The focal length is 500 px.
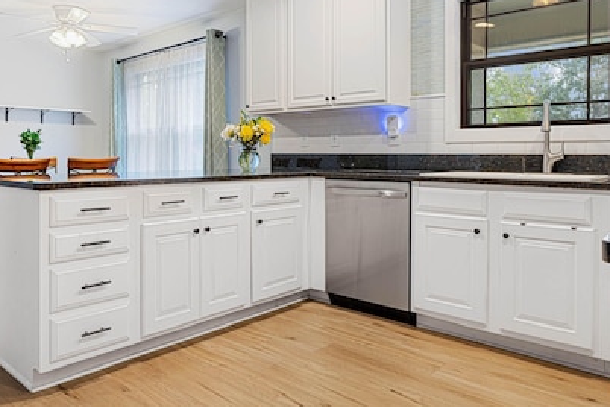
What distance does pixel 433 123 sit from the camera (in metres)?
3.56

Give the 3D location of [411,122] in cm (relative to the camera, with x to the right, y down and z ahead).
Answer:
(76, -59, 365)

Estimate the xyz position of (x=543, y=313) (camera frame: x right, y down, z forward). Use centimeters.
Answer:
(115, 52, 261)

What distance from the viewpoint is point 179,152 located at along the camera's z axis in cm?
539

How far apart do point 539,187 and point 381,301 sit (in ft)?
3.79

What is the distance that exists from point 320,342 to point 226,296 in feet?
1.95

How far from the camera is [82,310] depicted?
2.25 meters

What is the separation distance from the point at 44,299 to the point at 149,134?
390 centimetres

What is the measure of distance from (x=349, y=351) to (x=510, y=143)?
5.39 feet

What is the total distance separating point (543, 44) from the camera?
3207mm

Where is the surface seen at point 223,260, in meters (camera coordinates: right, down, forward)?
(-0.48, 0.33, 2.93)

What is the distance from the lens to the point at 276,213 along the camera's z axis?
3294 millimetres

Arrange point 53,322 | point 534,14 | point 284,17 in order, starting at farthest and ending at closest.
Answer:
point 284,17, point 534,14, point 53,322

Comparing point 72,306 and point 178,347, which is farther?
point 178,347

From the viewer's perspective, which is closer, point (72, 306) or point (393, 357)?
point (72, 306)

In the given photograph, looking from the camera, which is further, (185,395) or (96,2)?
(96,2)

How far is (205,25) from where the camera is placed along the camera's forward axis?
16.4 ft

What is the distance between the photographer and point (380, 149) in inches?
150

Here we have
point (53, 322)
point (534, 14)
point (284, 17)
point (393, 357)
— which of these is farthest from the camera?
point (284, 17)

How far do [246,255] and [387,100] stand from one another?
140 cm

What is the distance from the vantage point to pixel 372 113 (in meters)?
3.80

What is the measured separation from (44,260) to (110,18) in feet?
11.9

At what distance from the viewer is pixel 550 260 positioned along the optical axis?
257cm
